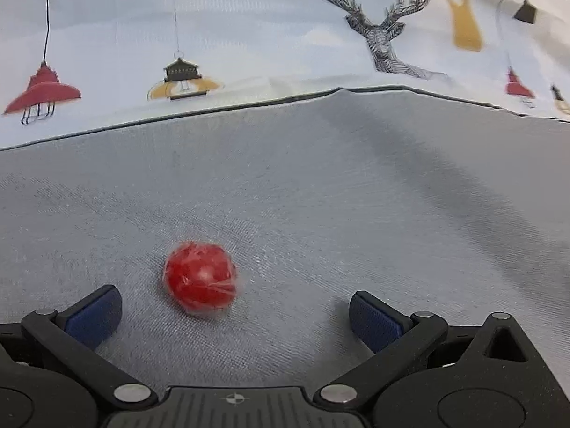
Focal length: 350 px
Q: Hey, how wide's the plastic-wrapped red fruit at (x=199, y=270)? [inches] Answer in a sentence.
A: Width-wise, the plastic-wrapped red fruit at (x=199, y=270) comes in at 1.2 inches.
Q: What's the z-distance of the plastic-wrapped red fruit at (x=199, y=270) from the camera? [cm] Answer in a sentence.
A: The distance from the camera to the plastic-wrapped red fruit at (x=199, y=270) is 13.6 centimetres.
